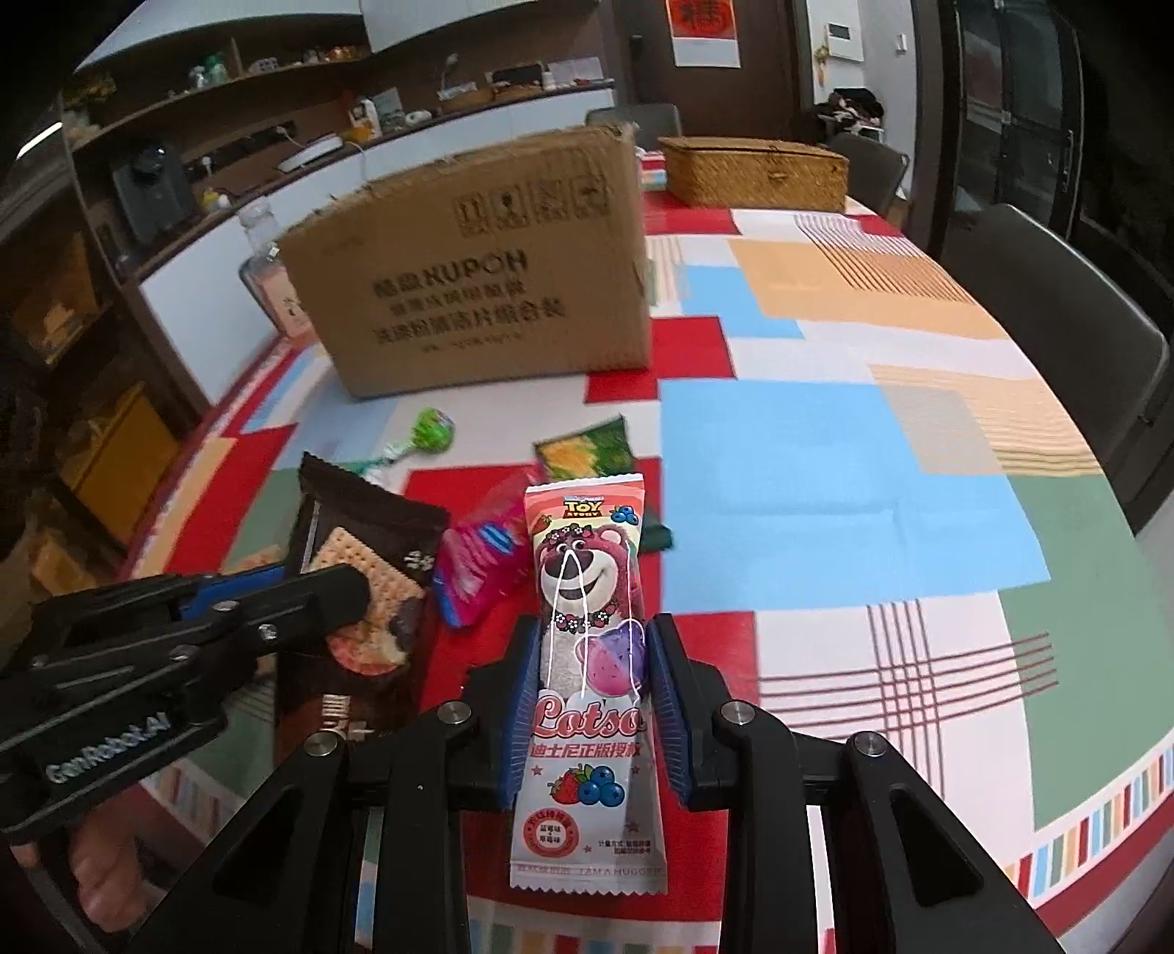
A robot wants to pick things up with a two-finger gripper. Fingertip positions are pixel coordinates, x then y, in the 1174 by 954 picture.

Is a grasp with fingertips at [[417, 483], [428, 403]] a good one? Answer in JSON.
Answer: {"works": false, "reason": "blocked"}

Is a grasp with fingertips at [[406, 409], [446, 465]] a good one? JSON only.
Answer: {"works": false, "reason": "blocked"}

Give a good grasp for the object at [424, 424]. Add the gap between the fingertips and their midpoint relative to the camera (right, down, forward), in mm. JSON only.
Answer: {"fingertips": [[375, 446], [475, 432]], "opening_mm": 75, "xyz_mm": [-109, -42, 272]}

